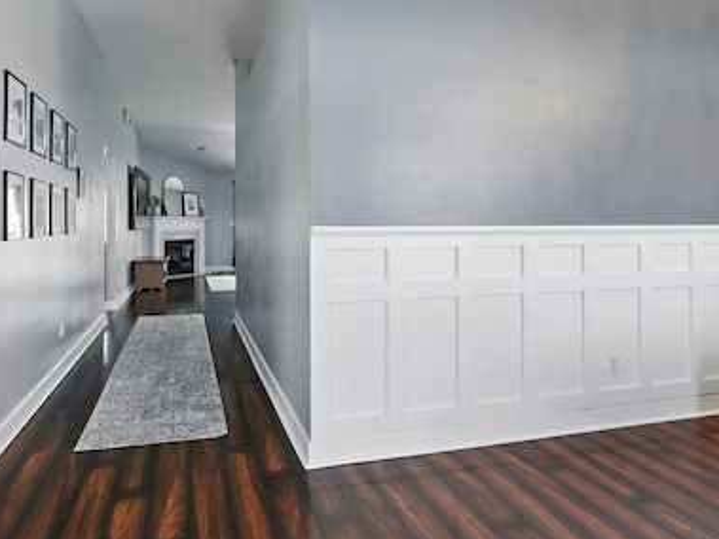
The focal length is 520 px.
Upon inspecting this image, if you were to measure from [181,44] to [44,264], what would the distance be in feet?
9.77

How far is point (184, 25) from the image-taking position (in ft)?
15.3

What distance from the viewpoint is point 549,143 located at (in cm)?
283

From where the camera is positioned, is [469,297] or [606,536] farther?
[469,297]

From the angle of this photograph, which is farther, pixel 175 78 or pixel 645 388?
pixel 175 78

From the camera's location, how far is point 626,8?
2.94 metres

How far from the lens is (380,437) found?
257 centimetres

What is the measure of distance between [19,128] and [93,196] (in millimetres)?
2661

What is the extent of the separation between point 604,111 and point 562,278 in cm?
97

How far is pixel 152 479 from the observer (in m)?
2.30

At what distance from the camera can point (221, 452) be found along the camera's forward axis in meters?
2.58

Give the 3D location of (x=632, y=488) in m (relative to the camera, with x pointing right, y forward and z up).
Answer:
(1.12, 2.35, -0.90)

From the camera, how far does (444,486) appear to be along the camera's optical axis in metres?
2.32

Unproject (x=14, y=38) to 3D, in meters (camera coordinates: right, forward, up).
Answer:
(-1.89, 2.62, 1.26)

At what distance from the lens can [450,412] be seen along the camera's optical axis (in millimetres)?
2699

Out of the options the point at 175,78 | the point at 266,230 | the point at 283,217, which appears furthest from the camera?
the point at 175,78

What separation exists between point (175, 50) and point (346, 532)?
510cm

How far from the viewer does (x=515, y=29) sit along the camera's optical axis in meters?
2.72

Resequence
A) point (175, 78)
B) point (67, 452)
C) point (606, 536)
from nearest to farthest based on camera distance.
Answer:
point (606, 536) → point (67, 452) → point (175, 78)

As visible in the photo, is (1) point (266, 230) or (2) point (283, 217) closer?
(2) point (283, 217)

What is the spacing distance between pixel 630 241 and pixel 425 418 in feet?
4.90

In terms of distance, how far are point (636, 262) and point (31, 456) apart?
3276 millimetres

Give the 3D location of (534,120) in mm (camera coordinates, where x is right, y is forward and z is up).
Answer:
(921, 2786, 805)
